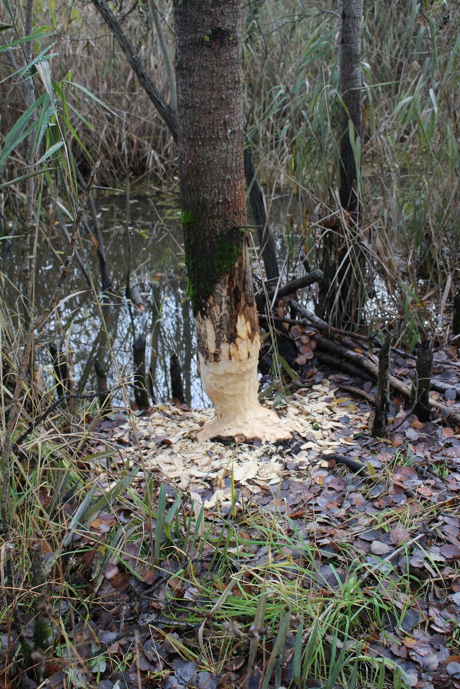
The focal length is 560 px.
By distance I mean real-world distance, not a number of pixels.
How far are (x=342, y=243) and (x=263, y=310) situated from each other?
707mm

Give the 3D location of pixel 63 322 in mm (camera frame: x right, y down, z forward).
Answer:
(-1549, -201, 5238)

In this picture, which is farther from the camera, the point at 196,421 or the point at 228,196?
the point at 196,421

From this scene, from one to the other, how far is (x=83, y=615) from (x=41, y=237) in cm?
557

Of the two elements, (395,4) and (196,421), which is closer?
(196,421)

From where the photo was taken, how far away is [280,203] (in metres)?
7.45

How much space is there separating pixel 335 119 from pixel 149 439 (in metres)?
2.30

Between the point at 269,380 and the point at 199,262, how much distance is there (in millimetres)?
1705

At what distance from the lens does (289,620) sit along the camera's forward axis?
173 centimetres

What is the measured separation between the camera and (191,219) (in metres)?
2.50

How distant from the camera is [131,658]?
5.97ft

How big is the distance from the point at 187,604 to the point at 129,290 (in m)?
3.79

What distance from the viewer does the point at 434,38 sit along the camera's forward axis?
326 centimetres

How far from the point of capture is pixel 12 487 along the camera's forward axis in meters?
2.32

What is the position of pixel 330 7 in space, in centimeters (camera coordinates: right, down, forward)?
(95, -320, 534)

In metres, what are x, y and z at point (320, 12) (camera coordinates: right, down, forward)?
(0.66, -2.43, 4.12)

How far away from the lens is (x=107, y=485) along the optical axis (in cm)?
263

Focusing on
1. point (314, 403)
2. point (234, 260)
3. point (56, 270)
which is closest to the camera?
point (234, 260)

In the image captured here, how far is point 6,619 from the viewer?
1895 millimetres

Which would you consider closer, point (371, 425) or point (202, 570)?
point (202, 570)

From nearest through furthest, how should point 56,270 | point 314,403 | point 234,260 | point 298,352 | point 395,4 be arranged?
point 234,260 → point 314,403 → point 298,352 → point 395,4 → point 56,270

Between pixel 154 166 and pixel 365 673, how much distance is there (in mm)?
7524

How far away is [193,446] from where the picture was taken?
2.91m
